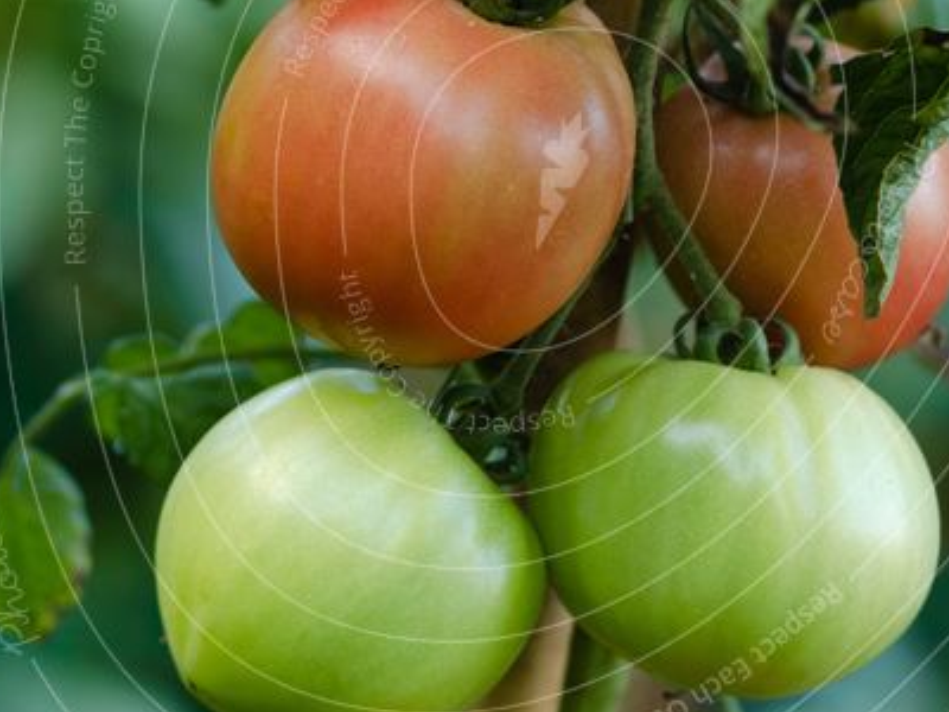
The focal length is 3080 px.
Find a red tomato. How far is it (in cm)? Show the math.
Position in the image: (421, 164)
Edges: (212, 164), (629, 164)
Span in the image = 629 - 212 = 417 px
Physical span ≈ 7.1 cm
Depth = focal length * physical span / span in the image = 3080 * 7.1 / 417 = 52.4 cm
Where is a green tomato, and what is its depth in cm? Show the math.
Position in the image: (734, 518)
Edges: (534, 466), (933, 575)
Span in the image = sqrt((933 - 534)^2 + (575 - 466)^2) = 414 px
Physical span ≈ 7.2 cm
Depth = focal length * physical span / span in the image = 3080 * 7.2 / 414 = 53.6 cm
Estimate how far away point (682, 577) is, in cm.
53.4
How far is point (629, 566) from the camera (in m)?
0.535
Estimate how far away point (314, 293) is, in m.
0.538
